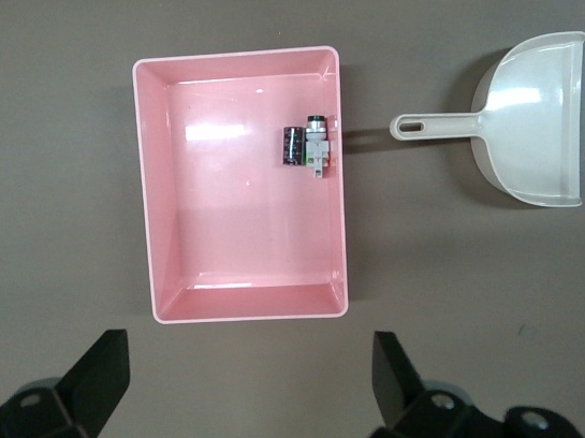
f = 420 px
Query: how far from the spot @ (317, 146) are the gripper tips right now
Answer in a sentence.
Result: Right now, the spot @ (317, 146) is 408 mm from the gripper tips.
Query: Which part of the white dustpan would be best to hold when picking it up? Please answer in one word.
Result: Handle
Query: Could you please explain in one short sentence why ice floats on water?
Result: Ice floats because it is less dense than liquid water.
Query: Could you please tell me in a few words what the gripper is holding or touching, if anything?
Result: Nothing, it's empty
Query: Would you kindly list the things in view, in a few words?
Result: Pink tray, small items inside it, white dustpan, black gripper fingers
